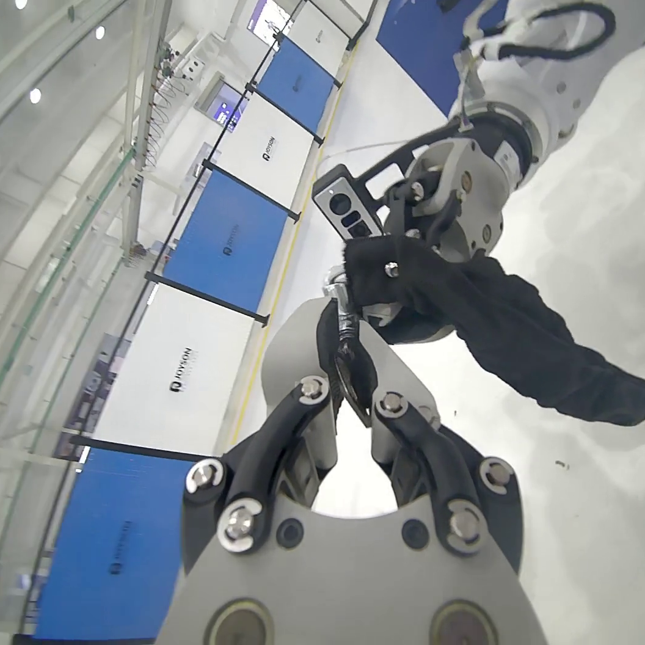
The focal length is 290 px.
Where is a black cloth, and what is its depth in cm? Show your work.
Pixel: (508, 341)
Endpoints: (485, 370), (523, 279)
Size in the image = √((523 - 485)² + (370 - 279)²) = 99 px
Actual size ≈ 4.5 cm
Depth = focal length × actual size / size in the image = 290 × 4.5 / 99 = 13.2 cm
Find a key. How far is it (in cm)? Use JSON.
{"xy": [345, 366], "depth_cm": 11.6}
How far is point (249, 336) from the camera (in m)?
3.054
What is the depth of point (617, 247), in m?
0.285
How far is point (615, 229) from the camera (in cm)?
29.2
